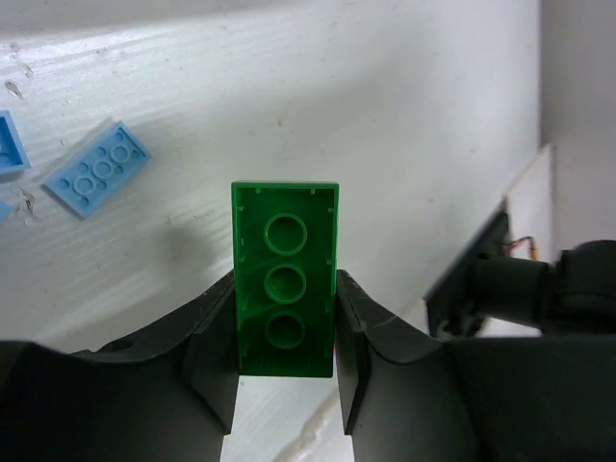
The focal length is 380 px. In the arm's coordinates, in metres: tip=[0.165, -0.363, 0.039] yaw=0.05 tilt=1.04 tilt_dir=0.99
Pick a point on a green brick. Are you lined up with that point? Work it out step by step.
Green brick: pixel (285, 221)
Going straight down, the gripper lands at: (241, 264)
Gap right in the picture ~ -0.024 m, after correcting for the viewing angle (in raw pixels, the point is right of the landing spot)
Gap up in the picture ~ 0.025 m
Picture right, in the arm's axes = (cos(yaw), sin(yaw)) = (cos(0.05), sin(0.05)) = (0.999, 0.050)
Picture up, in the arm's axes = (-sin(yaw), cos(yaw)) = (-0.050, 0.999)
Move = gap right * picture right + gap up * picture up = -0.024 * (0.999, 0.050) + 0.025 * (-0.050, 0.999) = (-0.025, 0.024) m
New position = tip + move = (0.165, -0.363) + (-0.025, 0.024) = (0.140, -0.339) m
Length of the move = sqrt((-0.025)**2 + 0.024**2) = 0.035 m
Lined up (within 0.02 m)? 0.035 >= 0.02, so no
